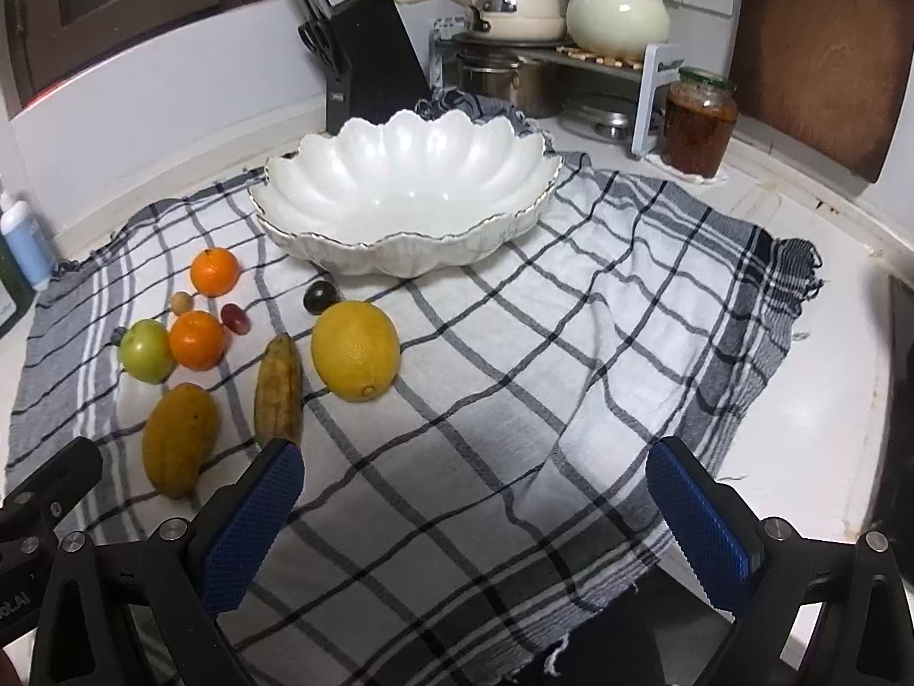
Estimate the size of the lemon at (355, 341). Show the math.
Physical size ≈ 5.9 cm
Endpoints: (355, 301), (355, 401)
Size in the image = 401 − 301 = 100 px
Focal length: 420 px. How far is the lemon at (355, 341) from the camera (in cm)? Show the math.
Distance = focal length × physical size / size in the image = 420 × 5.9 / 100 = 24.8 cm
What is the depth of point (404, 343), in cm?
29.0
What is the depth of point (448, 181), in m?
0.452
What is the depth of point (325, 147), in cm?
42.5
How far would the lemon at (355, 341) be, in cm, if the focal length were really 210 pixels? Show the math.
Distance = focal length × physical size / size in the image = 210 × 5.9 / 100 = 12.4 cm
